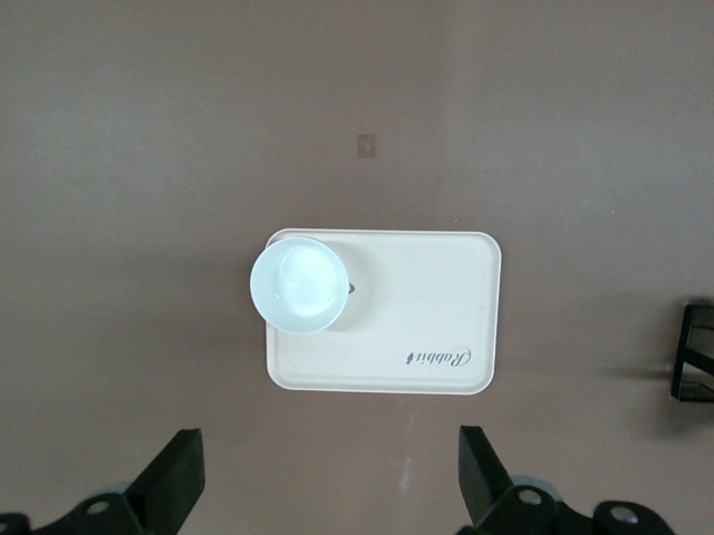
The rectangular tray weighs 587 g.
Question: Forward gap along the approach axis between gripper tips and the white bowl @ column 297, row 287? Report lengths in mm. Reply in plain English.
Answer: I'd say 397 mm.

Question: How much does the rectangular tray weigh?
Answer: 587 g

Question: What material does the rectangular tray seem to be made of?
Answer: It seems to be made of plastic.

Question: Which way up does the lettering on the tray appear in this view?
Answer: The lettering appears upside down.

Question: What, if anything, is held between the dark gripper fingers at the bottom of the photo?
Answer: Nothing

